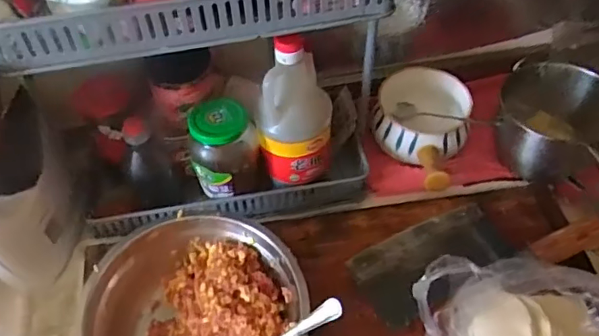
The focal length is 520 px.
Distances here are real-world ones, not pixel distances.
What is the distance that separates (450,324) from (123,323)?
310 mm

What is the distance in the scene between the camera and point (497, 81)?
22.14 inches

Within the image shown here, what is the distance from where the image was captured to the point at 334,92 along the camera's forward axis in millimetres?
711

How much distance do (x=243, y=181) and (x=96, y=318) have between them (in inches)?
8.53

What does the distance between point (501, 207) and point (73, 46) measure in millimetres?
447

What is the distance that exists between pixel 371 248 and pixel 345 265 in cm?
3.3

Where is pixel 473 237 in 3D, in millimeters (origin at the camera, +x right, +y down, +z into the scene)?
(181, 72, 551)

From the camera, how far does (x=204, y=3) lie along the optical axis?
0.409m

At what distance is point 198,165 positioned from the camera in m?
0.587

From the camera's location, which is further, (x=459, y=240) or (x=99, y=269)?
(x=459, y=240)

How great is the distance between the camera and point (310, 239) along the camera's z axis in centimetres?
58.8

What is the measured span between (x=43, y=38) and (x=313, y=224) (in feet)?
1.097

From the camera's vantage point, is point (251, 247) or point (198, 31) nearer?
point (198, 31)

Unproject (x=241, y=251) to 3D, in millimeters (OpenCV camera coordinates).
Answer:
(-59, 85, 532)

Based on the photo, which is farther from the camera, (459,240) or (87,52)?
(459,240)

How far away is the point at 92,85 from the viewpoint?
56.7 cm

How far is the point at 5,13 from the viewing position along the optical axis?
1.249 ft

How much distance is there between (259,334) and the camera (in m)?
0.487

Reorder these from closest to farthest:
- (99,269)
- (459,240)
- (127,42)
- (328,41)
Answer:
(127,42), (99,269), (459,240), (328,41)

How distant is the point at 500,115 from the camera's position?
0.566 meters

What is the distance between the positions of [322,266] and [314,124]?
0.155m

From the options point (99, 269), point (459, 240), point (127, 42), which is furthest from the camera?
point (459, 240)

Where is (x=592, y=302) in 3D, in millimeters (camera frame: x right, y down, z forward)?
(269, 124, 492)
